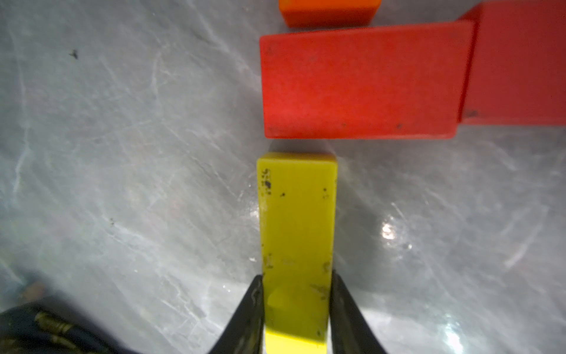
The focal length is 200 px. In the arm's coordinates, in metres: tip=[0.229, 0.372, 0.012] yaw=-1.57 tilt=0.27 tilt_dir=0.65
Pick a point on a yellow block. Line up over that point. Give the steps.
Yellow block: pixel (295, 177)
Where the gripper would land: (291, 286)
Error right in the image ≈ 0.003 m
Error up in the image ≈ 0.055 m
Image right, in the arm's axes = (cos(yaw), sin(yaw)) = (cos(-1.57), sin(-1.57)) = (0.001, -1.000)
Image up, in the arm's axes = (-sin(yaw), cos(yaw)) = (1.000, 0.001)
Move = error right × image right + error up × image up = 0.003 × (0.001, -1.000) + 0.055 × (1.000, 0.001) = (0.055, -0.003) m
New position = tip + move = (0.229, 0.372) + (0.055, -0.003) = (0.284, 0.369) m
Distance to move = √(0.055² + (-0.003)²) = 0.055 m
Lined up to begin with (within 0.02 m)? 0.055 ≥ 0.02, so no
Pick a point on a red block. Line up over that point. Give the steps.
Red block: pixel (360, 83)
Where the gripper would land: (291, 286)
Error right in the image ≈ 0.022 m
Error up in the image ≈ 0.083 m
Image right, in the arm's axes = (cos(yaw), sin(yaw)) = (cos(-1.57), sin(-1.57)) = (0.001, -1.000)
Image up, in the arm's axes = (-sin(yaw), cos(yaw)) = (1.000, 0.001)
Move = error right × image right + error up × image up = 0.022 × (0.001, -1.000) + 0.083 × (1.000, 0.001) = (0.083, -0.022) m
New position = tip + move = (0.229, 0.372) + (0.083, -0.022) = (0.312, 0.350) m
Distance to move = √(0.083² + (-0.022)²) = 0.086 m
Lined up to begin with (within 0.02 m)? 0.086 ≥ 0.02, so no
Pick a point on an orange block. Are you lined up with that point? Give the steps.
Orange block: pixel (303, 12)
Where the gripper would land: (291, 286)
Error right in the image ≈ 0.004 m
Error up in the image ≈ 0.102 m
Image right, in the arm's axes = (cos(yaw), sin(yaw)) = (cos(-1.57), sin(-1.57)) = (0.001, -1.000)
Image up, in the arm's axes = (-sin(yaw), cos(yaw)) = (1.000, 0.001)
Move = error right × image right + error up × image up = 0.004 × (0.001, -1.000) + 0.102 × (1.000, 0.001) = (0.102, -0.004) m
New position = tip + move = (0.229, 0.372) + (0.102, -0.004) = (0.331, 0.368) m
Distance to move = √(0.102² + (-0.004)²) = 0.102 m
Lined up (within 0.02 m)? 0.102 ≥ 0.02, so no
